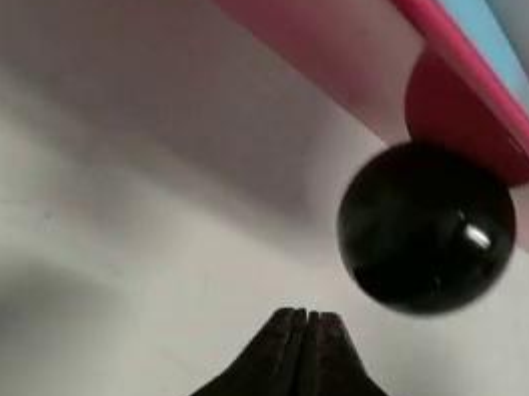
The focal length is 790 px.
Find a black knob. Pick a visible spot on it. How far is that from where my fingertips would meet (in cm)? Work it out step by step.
Where the fingertips would meet: at (305, 328), depth ≈ 14.9 cm
Black knob: at (425, 217), depth ≈ 12.2 cm
Ahead = object depth - fingertip depth = 12.2 - 14.9 = -2.7 cm
Right of the fingertips ≈ 2.0 cm
Down from the fingertips ≈ -2.0 cm
Distance = √(ahead² + right² + down²) = √((-2.7)² + 2.0² + (-2.0)²) = 3.9 cm
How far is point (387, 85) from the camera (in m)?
0.116
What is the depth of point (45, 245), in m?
0.170
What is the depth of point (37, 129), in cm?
16.1
